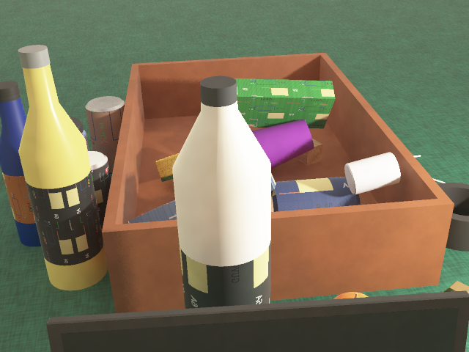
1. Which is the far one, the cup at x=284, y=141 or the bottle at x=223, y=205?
the cup
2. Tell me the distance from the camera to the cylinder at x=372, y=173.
around 28.1 in
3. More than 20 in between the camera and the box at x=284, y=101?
yes
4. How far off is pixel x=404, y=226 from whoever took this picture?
around 25.5 in
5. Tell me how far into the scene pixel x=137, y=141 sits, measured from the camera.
around 38.1 in
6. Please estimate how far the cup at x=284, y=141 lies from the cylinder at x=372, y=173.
around 8.8 in
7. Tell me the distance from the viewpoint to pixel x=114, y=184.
around 27.5 in
